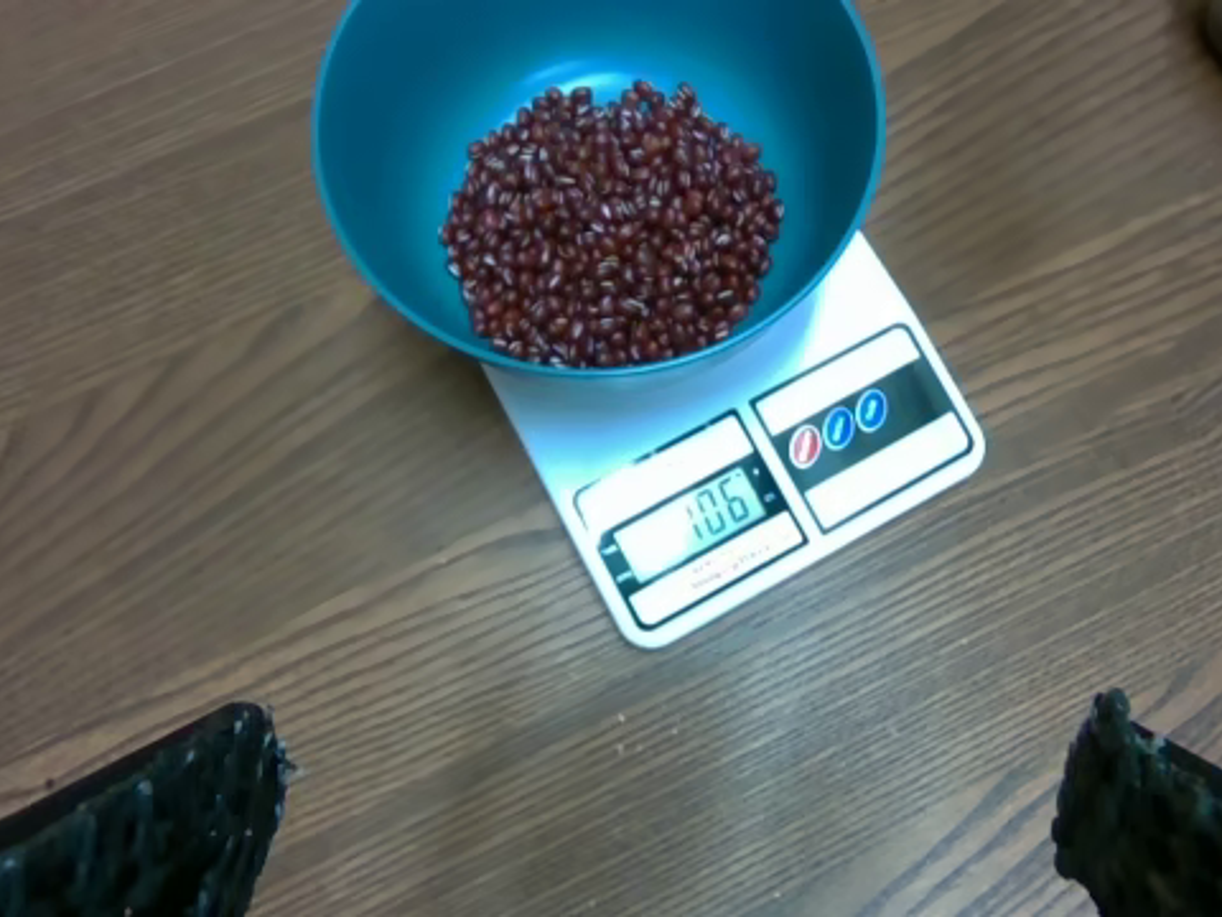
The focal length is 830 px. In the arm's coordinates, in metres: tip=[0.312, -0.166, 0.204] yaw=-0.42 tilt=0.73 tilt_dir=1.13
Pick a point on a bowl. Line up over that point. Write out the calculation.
Bowl: at (436, 67)
Spot straight below the gripper: (668, 713)
Offset right in the picture ≈ -0.083 m
Offset up in the picture ≈ 0.213 m
Picture right, in the arm's axes = (cos(yaw), sin(yaw)) = (cos(-0.42), sin(-0.42)) = (0.913, -0.408)
Picture up, in the arm's axes = (-sin(yaw), cos(yaw)) = (0.408, 0.913)
Move = offset right × picture right + offset up × picture up = -0.083 × (0.913, -0.408) + 0.213 × (0.408, 0.913) = (0.011, 0.228) m
Target = tip + move = (0.312, -0.166) + (0.011, 0.228) = (0.323, 0.062) m
Distance to move = √(0.011² + 0.228²) = 0.228 m
Already lined up (within 0.02 m)? 0.228 ≥ 0.02, so no
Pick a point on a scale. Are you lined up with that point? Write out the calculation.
Scale: at (729, 467)
Spot straight below the gripper: (668, 713)
Offset right in the picture ≈ 0.020 m
Offset up in the picture ≈ 0.087 m
Picture right, in the arm's axes = (cos(yaw), sin(yaw)) = (cos(-0.42), sin(-0.42)) = (0.913, -0.408)
Picture up, in the arm's axes = (-sin(yaw), cos(yaw)) = (0.408, 0.913)
Move = offset right × picture right + offset up × picture up = 0.020 × (0.913, -0.408) + 0.087 × (0.408, 0.913) = (0.054, 0.071) m
Target = tip + move = (0.312, -0.166) + (0.054, 0.071) = (0.366, -0.095) m
Distance to move = √(0.054² + 0.071²) = 0.089 m
Lined up (within 0.02 m)? 0.089 ≥ 0.02, so no
